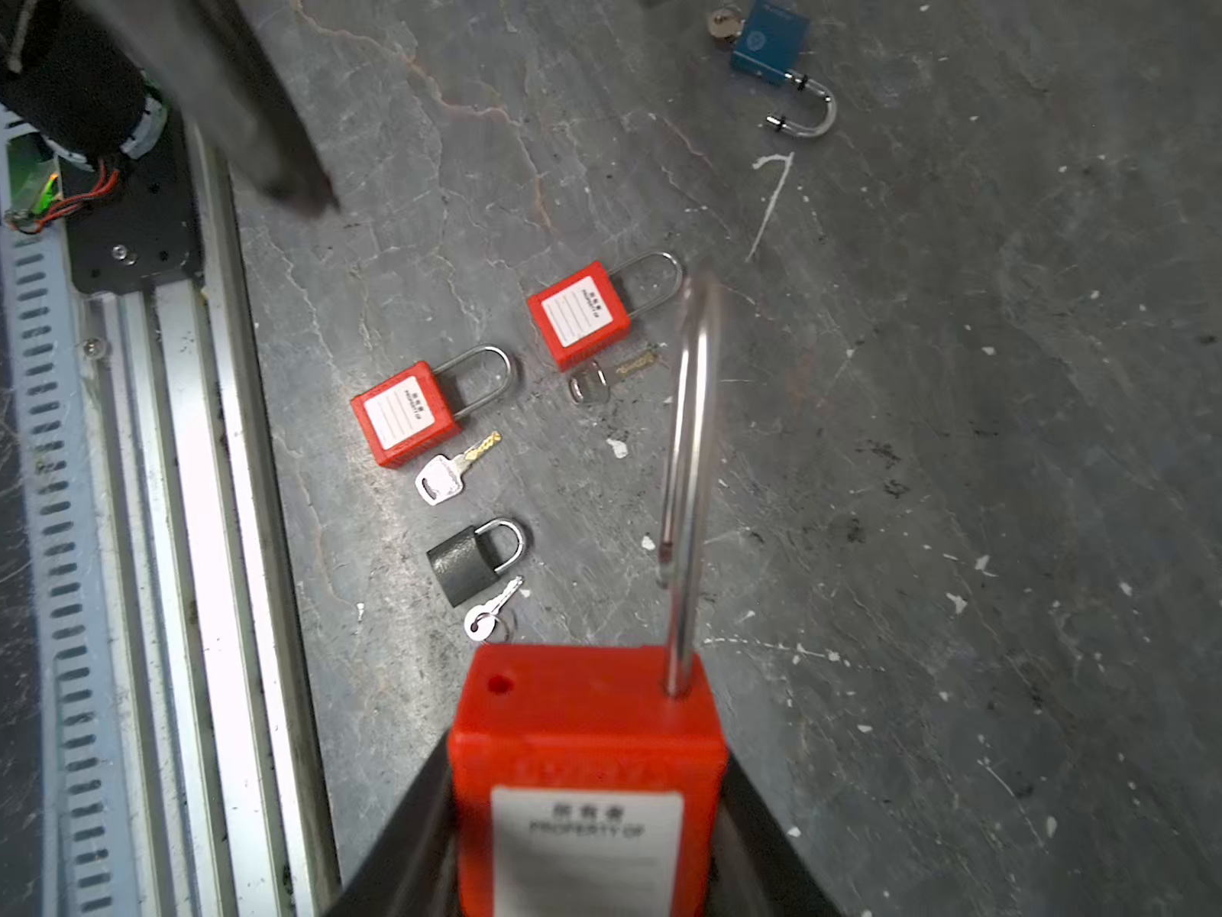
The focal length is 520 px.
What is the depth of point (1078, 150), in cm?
30.3
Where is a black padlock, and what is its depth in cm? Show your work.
Location: (463, 568)
Edge pixels: (465, 529), (495, 582)
Size in the image = sqrt((495 - 465)^2 + (582 - 529)^2) = 61 px
True size: about 3.1 cm
Depth = focal length * true size / size in the image = 520 * 3.1 / 61 = 26.4 cm
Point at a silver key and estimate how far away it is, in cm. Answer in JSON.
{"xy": [479, 625], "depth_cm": 27.8}
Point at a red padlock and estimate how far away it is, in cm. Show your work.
Location: (580, 316)
Edge pixels: (591, 263), (628, 330)
Size in the image = sqrt((628 - 591)^2 + (330 - 263)^2) = 77 px
True size: about 4.0 cm
Depth = focal length * true size / size in the image = 520 * 4.0 / 77 = 27.0 cm
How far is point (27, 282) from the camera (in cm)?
30.5
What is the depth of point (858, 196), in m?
0.303
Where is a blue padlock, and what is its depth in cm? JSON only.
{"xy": [774, 30], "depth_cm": 30.1}
